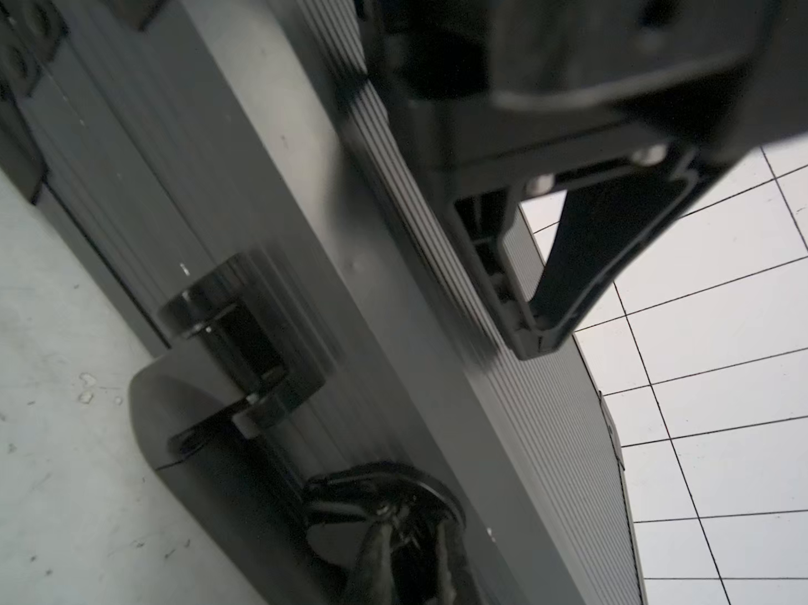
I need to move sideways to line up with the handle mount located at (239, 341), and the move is 3.9 cm to the left.
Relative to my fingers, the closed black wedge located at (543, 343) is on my right.
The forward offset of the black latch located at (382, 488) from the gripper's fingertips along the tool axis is 0.7 cm.
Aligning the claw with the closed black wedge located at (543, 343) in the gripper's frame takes 3.9 cm to the right and 3.2 cm up.
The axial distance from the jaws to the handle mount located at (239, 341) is 0.9 cm.
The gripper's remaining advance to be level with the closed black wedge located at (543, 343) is 4.1 cm.
